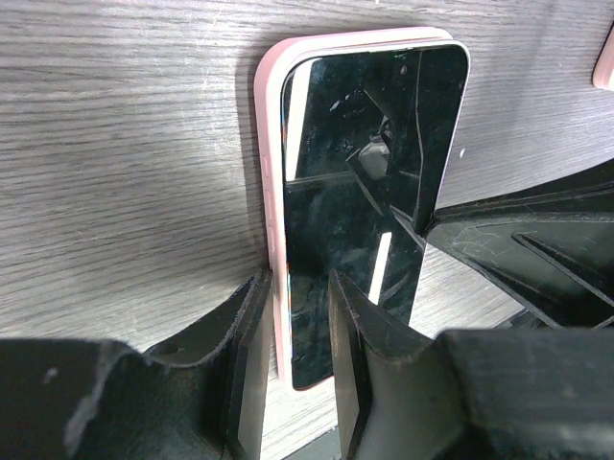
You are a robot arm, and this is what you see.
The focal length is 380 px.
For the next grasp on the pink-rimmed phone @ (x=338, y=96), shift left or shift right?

Right

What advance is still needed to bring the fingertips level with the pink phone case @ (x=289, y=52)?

0.9 inches

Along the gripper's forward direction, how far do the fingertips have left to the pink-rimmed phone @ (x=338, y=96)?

1.0 inches

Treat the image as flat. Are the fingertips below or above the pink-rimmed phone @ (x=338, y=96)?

Below

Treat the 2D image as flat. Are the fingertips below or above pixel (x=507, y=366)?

Above

